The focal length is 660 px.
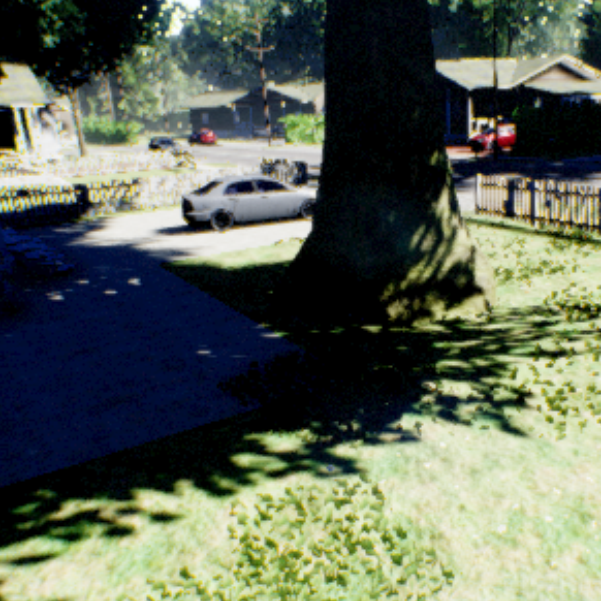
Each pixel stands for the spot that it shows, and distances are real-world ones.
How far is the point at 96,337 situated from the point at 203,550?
711 cm

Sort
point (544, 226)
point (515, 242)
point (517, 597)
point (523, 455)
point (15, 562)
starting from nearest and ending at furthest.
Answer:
point (517, 597), point (15, 562), point (523, 455), point (515, 242), point (544, 226)

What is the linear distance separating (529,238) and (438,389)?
1005 cm

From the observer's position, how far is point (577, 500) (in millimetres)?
5864

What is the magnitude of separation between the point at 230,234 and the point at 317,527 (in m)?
16.2

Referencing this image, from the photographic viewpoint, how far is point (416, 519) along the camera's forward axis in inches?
235

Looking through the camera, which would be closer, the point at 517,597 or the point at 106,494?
the point at 517,597

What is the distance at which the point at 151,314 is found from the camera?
13475 millimetres

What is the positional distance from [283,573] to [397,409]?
3013 millimetres

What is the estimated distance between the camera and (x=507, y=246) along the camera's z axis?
643 inches

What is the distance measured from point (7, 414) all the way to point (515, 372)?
22.5ft

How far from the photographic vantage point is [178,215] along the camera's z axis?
2640cm

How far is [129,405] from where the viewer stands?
9.30 m

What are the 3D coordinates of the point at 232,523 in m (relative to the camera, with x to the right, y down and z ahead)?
(-0.60, 2.11, 6.32)

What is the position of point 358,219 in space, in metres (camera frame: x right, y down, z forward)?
(1.05, -1.34, 11.28)

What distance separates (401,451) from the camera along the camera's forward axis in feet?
23.6

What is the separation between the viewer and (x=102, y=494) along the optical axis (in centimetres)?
716

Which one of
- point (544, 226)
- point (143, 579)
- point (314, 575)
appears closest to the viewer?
point (314, 575)

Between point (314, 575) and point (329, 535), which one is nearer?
point (314, 575)

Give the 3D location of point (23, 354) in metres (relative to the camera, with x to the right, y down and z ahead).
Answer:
(-4.48, 0.94, 11.91)

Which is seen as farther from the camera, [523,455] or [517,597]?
[523,455]

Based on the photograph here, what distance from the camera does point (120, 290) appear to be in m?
15.7

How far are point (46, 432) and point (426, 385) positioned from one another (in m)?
4.80
